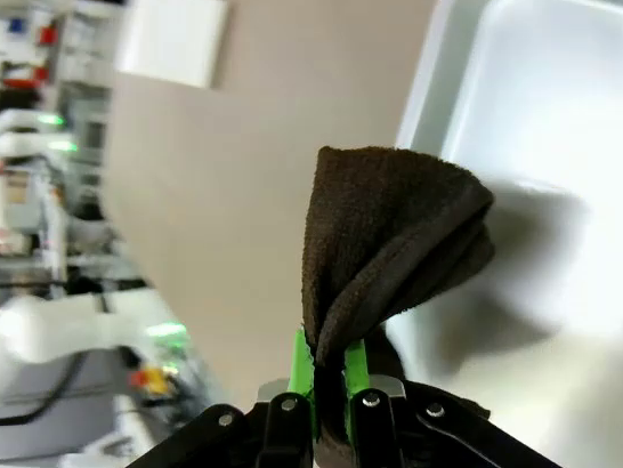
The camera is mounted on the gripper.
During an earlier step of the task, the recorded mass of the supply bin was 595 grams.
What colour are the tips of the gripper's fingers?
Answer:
Bright green
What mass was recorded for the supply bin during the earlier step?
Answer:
The recorded mass of the supply bin was 595 grams.
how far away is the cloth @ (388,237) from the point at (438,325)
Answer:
Going straight from the point at (438,325) to the cloth @ (388,237) covers 15 cm.
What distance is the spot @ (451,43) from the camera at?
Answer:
From the look of it, the spot @ (451,43) is 21 cm from the camera.
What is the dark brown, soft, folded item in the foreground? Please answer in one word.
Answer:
Cloth
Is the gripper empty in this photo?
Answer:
No, the gripper is not empty.
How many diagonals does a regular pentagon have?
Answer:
A regular pentagon has five diagonals.
